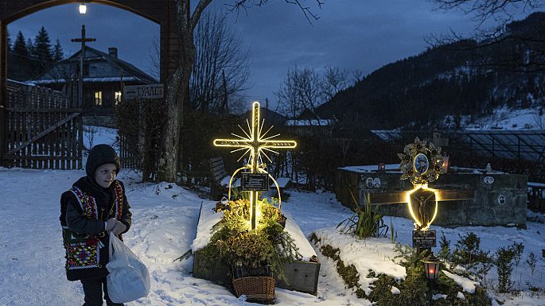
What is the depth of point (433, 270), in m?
4.762
